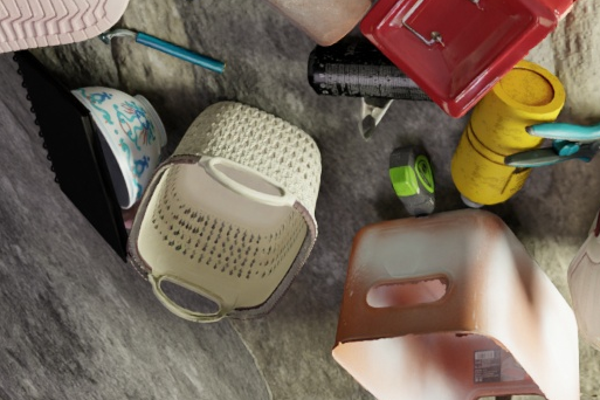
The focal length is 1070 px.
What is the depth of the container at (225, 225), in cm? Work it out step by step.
Edges: (222, 101), (222, 320)
Physical size across the view ≈ 23.9 cm
Size in pixels = 320 - 101 = 219 px
Depth = focal length × physical size / size in pixels = 1070 × 23.9 / 219 = 116.8 cm
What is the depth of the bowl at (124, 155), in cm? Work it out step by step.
Edges: (79, 87), (129, 209)
Physical size across the view ≈ 14.6 cm
Size in pixels = √((129 - 79)² + (209 - 87)²) = 132 px
Depth = focal length × physical size / size in pixels = 1070 × 14.6 / 132 = 118.3 cm
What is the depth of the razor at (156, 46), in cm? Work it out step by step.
Edges: (104, 32), (225, 65)
Physical size across the view ≈ 13.4 cm
Size in pixels = √((225 - 104)² + (65 - 32)²) = 125 px
Depth = focal length × physical size / size in pixels = 1070 × 13.4 / 125 = 114.7 cm
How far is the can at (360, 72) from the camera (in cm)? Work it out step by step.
Edges: (309, 84), (422, 90)
Physical size across the view ≈ 10.9 cm
Size in pixels = √((422 - 309)² + (90 - 84)²) = 113 px
Depth = focal length × physical size / size in pixels = 1070 × 10.9 / 113 = 103.2 cm
